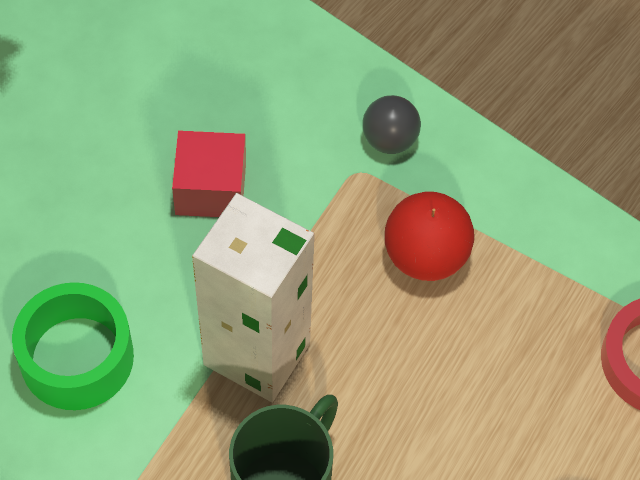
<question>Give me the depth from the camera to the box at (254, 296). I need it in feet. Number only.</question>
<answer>4</answer>
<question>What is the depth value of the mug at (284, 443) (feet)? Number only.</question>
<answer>4</answer>
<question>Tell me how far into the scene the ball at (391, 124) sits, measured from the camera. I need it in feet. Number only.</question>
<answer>5</answer>
